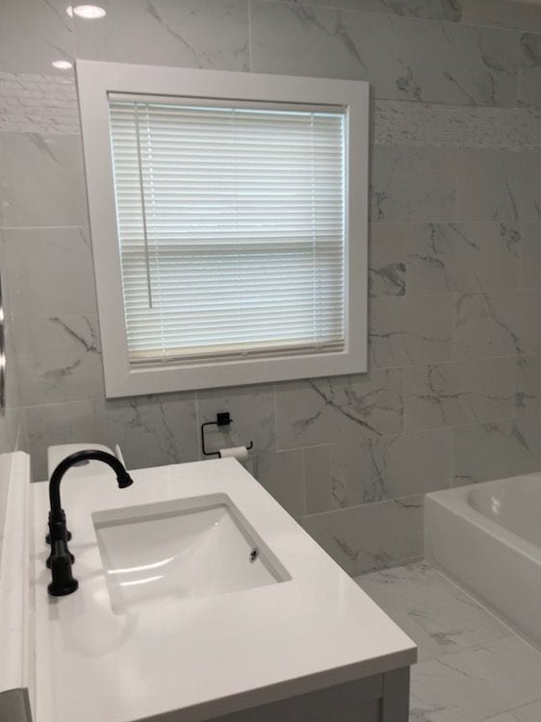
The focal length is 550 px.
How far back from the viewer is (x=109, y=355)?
2.09m

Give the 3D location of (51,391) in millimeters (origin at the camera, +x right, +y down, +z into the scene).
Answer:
(-815, 113, 2050)

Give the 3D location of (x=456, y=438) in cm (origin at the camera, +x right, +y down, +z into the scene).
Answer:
(92, 38, 273)

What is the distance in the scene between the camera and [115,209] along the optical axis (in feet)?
6.59

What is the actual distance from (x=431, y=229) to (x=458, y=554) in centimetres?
149

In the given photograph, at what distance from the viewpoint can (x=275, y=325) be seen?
2348mm

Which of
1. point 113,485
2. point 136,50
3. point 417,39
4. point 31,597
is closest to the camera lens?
point 31,597

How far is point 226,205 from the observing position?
2196mm

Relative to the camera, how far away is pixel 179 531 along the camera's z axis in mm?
1513

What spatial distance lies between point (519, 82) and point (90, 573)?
2686 mm

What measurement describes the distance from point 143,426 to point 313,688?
145 cm

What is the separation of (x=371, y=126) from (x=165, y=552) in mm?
1862

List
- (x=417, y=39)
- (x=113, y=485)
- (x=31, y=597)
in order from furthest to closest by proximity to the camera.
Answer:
1. (x=417, y=39)
2. (x=113, y=485)
3. (x=31, y=597)

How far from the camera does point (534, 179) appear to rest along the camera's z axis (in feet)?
8.69

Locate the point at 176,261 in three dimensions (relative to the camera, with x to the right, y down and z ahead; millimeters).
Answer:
(-369, -391, 2167)

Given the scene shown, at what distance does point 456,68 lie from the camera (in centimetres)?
243

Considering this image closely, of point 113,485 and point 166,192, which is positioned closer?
point 113,485

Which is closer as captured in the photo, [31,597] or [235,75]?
[31,597]

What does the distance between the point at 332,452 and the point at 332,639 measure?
1564 millimetres

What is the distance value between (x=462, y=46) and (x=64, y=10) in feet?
5.37

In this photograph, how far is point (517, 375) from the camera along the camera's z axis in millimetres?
2788

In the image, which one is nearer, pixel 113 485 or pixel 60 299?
pixel 113 485

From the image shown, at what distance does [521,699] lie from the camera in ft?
6.20
